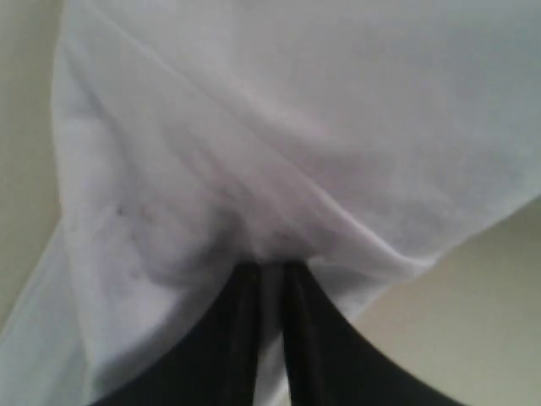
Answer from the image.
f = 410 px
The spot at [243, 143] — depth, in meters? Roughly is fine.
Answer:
0.12 m
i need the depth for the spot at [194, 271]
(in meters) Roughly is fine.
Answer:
0.12 m
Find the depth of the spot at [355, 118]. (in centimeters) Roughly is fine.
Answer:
12 cm
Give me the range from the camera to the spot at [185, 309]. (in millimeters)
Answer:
123 mm
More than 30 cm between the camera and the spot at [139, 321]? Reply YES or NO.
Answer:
NO
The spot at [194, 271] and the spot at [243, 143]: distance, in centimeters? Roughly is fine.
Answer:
4 cm
